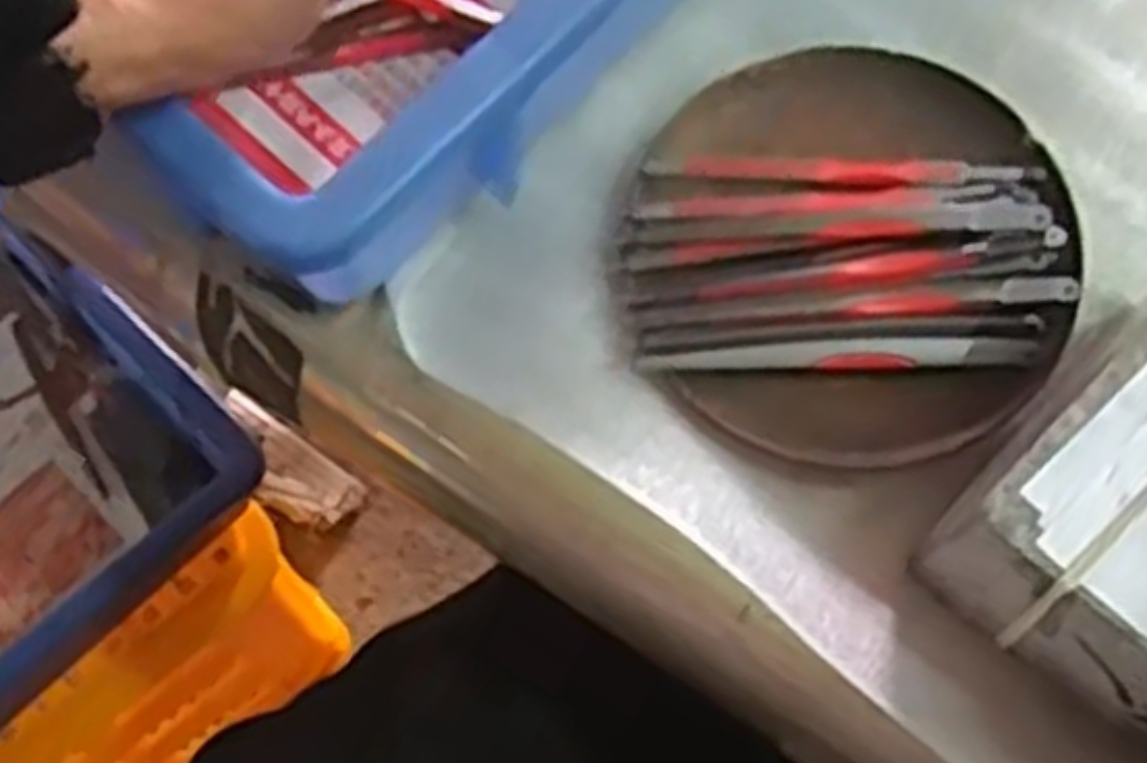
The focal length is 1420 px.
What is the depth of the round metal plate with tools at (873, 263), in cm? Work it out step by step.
Edge pixels: (609, 263), (1082, 263)
Physical size ≈ 12.2 cm
Apparent size = 1082 − 609 = 473 px
Depth = focal length × physical size ÷ apparent size = 1420 × 12.2 ÷ 473 = 36.6 cm
